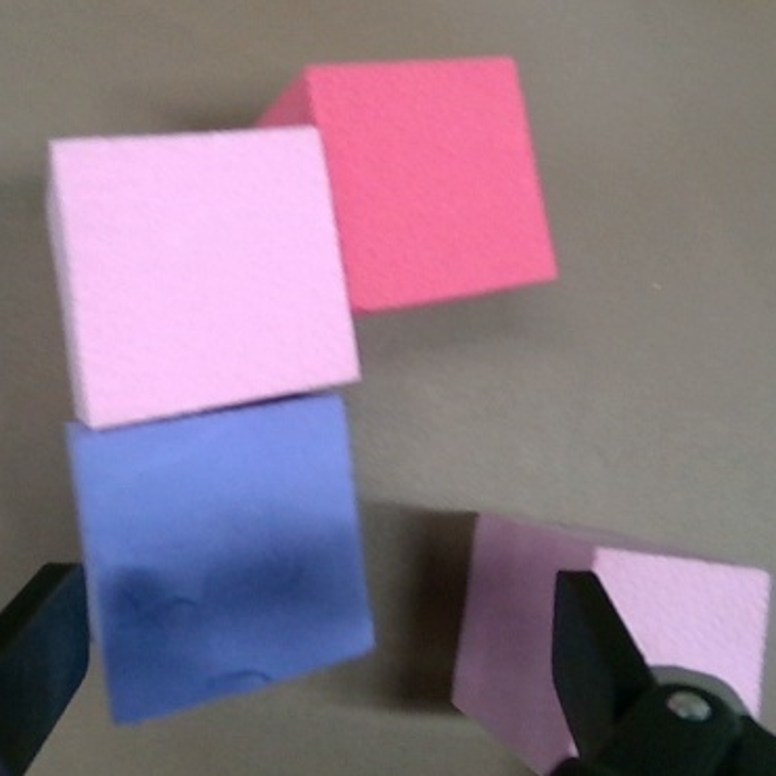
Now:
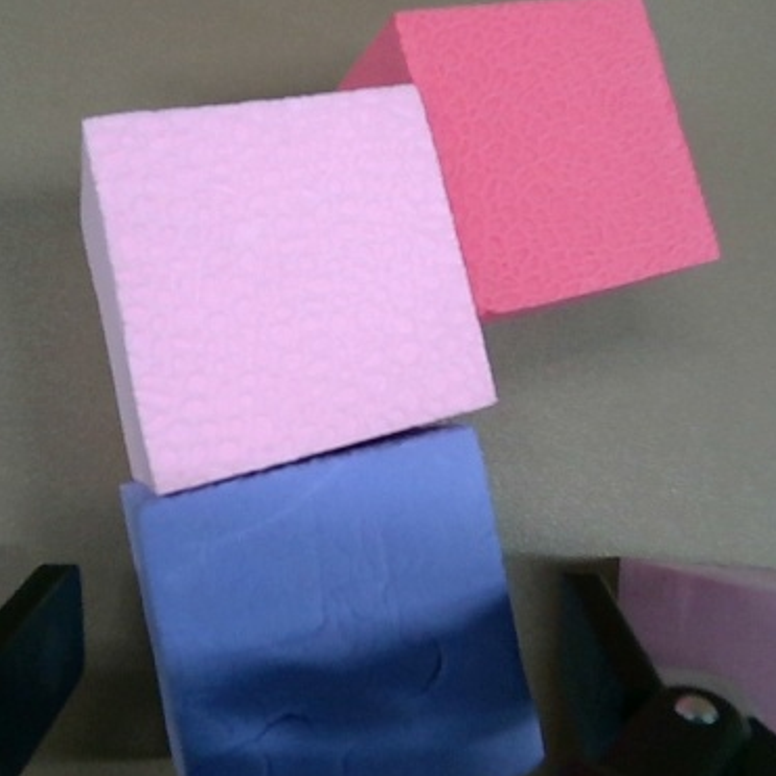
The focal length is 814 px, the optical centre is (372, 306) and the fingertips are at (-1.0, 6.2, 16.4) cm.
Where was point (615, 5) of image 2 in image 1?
[492, 67]
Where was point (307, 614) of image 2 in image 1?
[200, 528]
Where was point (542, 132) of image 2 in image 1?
[419, 169]
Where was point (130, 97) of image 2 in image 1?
[95, 105]
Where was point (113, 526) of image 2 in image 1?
[57, 454]
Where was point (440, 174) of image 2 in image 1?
[330, 199]
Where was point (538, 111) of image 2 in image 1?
[417, 152]
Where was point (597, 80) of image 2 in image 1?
[469, 128]
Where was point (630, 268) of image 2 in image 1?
[479, 281]
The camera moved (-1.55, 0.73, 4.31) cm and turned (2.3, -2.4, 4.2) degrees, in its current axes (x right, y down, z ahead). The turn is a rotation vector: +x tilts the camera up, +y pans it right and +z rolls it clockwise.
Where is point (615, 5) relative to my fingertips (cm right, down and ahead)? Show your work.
Same point in image 1: (492, 67)
Lens distortion: small
Corrected for the turn = (492, 67) rotated by (-2.3, 2.4, -4.2) degrees = (509, 91)
Disparity in x = 509 - 615 = -106 px
Pixels from centre = 509 - 372 = 137 px
Depth = (focal length · move right - pixels from centre · move ahead) / disparity = (814 · (-1.55) - 137 · 4.31) / (-106) = (-1261.7 - 590.47) / (-106) = -1852.17 / (-106) = 17.5 cm
Right of the camera = (x - centre x) · depth / focal length = (615 - 372) · 17.5 / 814 = 5.2 cm
Down from the camera = (y - centre y) · depth / focal length = (5 - 306) · 17.5 / 814 = -6.5 cm
Offset = (right, down, depth) - fingertips = (5.2, -6.5, 17.5) - (-1.0, 6.2, 16.4) = (6.2, -12.7, 1.1) cm
Would closing now pinch that exact spot? no
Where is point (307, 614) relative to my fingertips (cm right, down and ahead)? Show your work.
Same point in image 1: (200, 528)
Lens distortion: small
Corrected for the turn = (200, 528) rotated by (-2.3, 2.4, -4.2) degrees = (251, 573)
Disparity in x = 251 - 307 = -56 px
Pixels from centre = 251 - 372 = -121 px
Depth = (focal length · move right - pixels from centre · move ahead) / disparity = (814 · (-1.55) - (-121) · 4.31) / (-56) = (-1261.7 - (-521.51)) / (-56) = -740.19 / (-56) = 13.2 cm
Right of the camera = (x - centre x) · depth / focal length = (307 - 372) · 13.2 / 814 = -1.1 cm
Down from the camera = (y - centre y) · depth / focal length = (614 - 306) · 13.2 / 814 = 5.0 cm
Offset = (right, down, depth) - fingertips = (-1.1, 5.0, 13.2) - (-1.0, 6.2, 16.4) = (-0.1, -1.2, -3.2) cm
Would closing now pinch that exact spot? maybe
